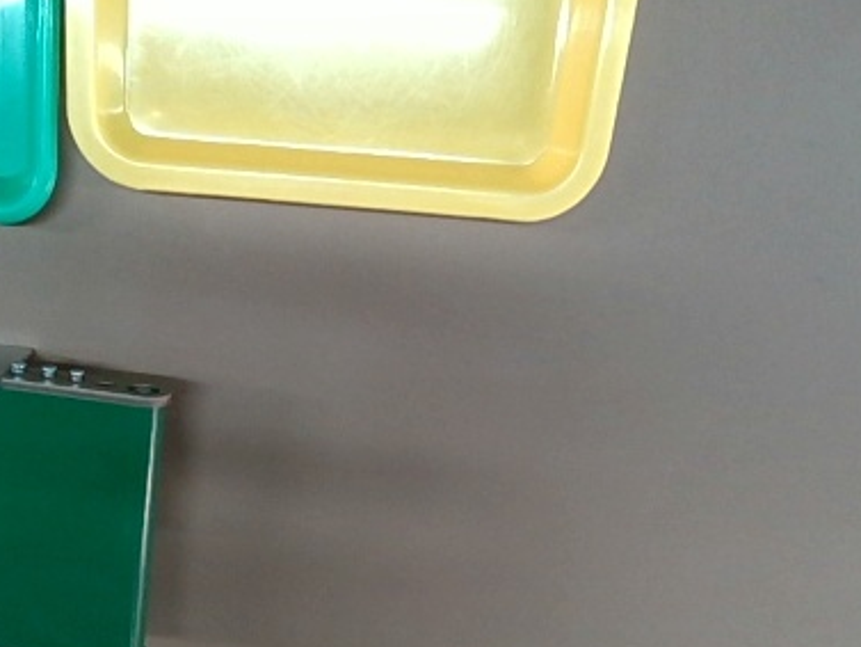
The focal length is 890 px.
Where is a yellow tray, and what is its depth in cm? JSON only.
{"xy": [350, 56], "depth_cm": 44.1}
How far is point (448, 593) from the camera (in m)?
0.549
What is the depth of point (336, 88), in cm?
44.6
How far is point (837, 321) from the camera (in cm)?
48.7
